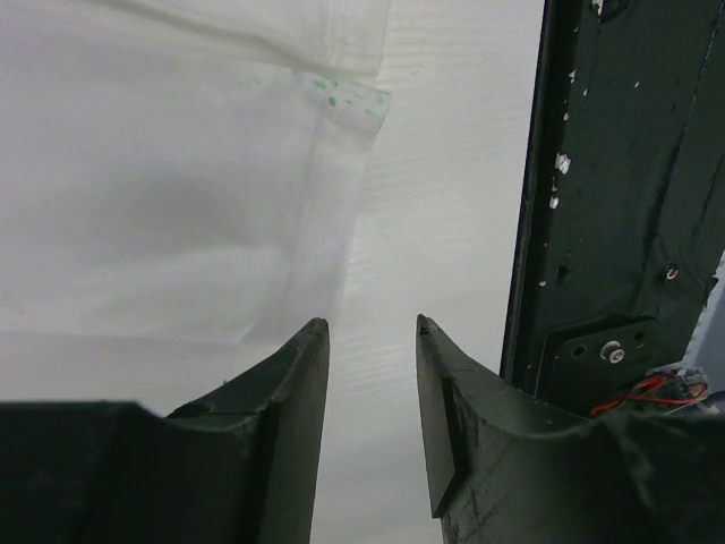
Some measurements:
**Question:** Relative to the spot at (x=160, y=254), how far back does the spot at (x=343, y=278) sit?
**Answer:** Approximately 2.7 cm.

**Question:** At which pixel can you see the black rail, and how far away, in centimetres? Answer "null" if you can't see it.
**Answer:** (x=612, y=170), 20.6 cm

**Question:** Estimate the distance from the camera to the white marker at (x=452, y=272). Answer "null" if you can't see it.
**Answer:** null

